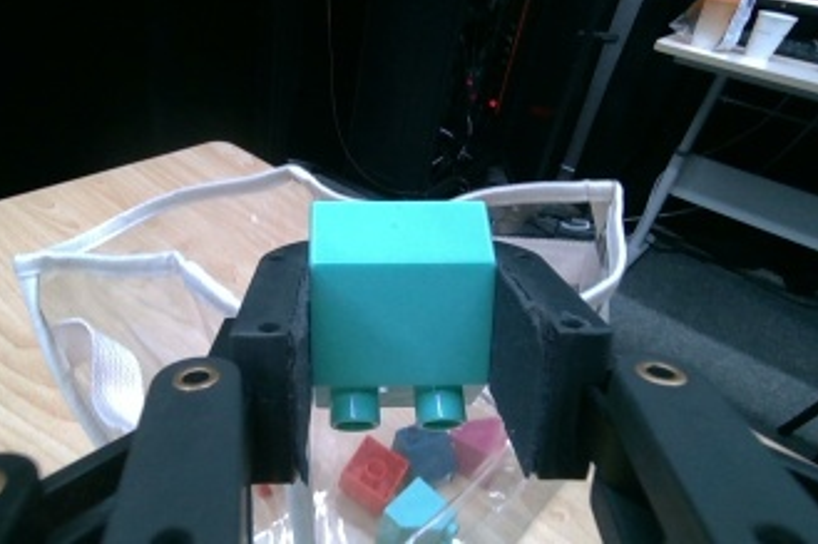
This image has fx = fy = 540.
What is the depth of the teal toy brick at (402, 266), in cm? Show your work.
True size ≈ 3.4 cm
Edge pixels: (402, 202), (402, 386)
Size in pixels = 386 − 202 = 184 px
Depth = focal length × true size ÷ size in pixels = 540 × 3.4 ÷ 184 = 10.0 cm
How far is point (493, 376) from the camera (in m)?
0.09
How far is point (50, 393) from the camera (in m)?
0.36
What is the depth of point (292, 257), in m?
0.10
